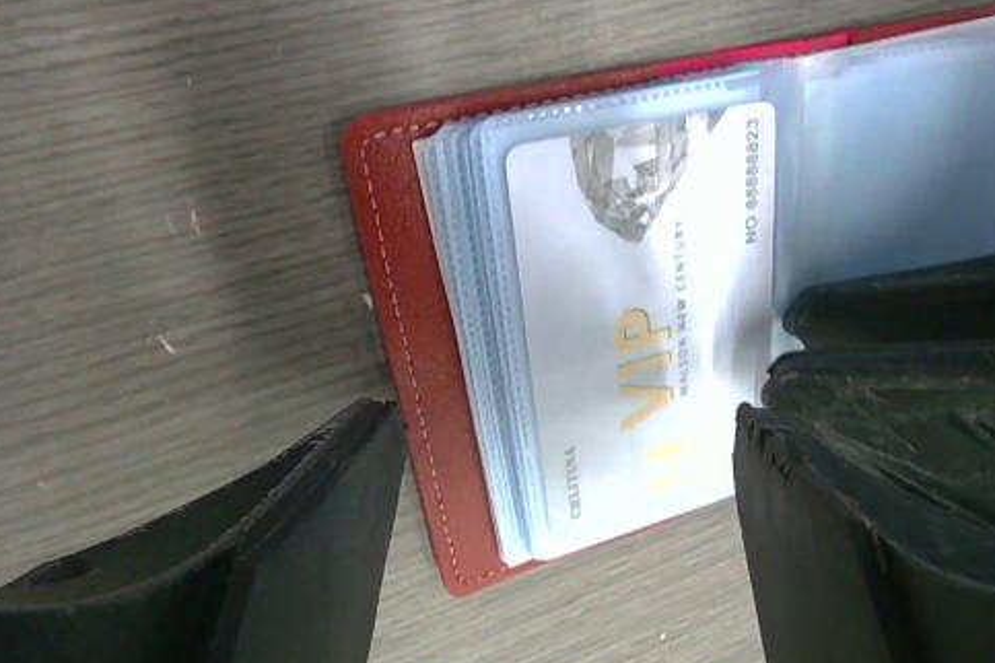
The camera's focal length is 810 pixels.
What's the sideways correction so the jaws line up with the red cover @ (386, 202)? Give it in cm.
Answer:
3.1cm left
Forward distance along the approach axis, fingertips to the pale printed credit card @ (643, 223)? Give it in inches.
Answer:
1.1in
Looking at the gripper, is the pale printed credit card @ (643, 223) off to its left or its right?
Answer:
right
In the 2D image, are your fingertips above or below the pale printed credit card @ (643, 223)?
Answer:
below
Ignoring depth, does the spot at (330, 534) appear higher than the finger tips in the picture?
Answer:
no
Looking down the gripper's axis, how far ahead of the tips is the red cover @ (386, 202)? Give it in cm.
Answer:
2.5cm
